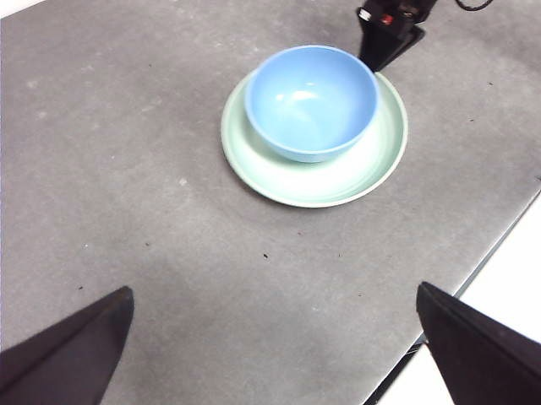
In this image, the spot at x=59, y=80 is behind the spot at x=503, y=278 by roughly 7 in.
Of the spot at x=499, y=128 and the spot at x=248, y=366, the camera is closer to the spot at x=248, y=366.
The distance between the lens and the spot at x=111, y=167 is 18 in.
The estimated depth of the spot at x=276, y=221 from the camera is 16 in.
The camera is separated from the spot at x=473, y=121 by 19 in.
